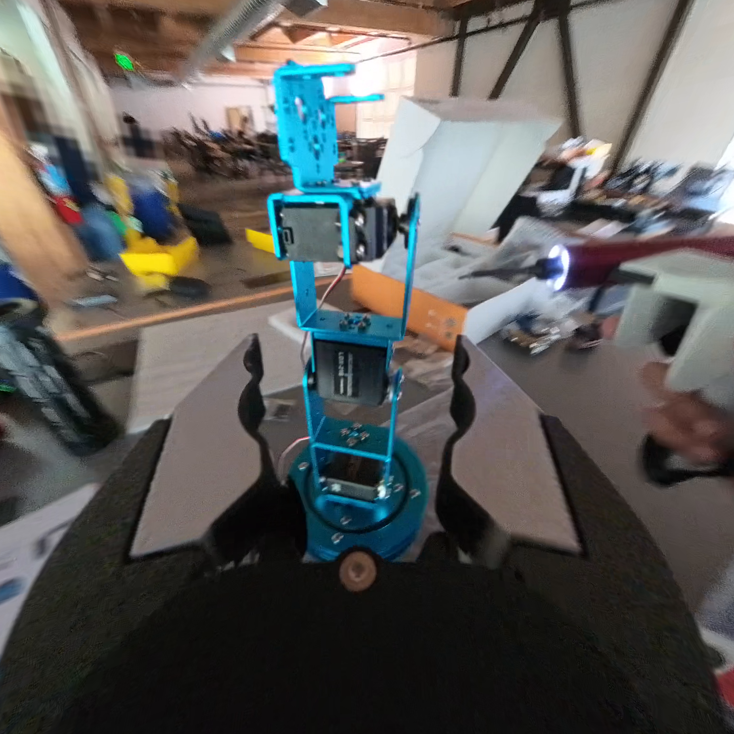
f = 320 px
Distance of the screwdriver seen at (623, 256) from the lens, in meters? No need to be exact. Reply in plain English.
0.14 m from the camera.
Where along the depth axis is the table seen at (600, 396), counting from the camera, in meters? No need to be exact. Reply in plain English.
It's roughly 0.47 m from the lens.
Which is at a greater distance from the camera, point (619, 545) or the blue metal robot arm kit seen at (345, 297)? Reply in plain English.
The blue metal robot arm kit seen at (345, 297) is further.
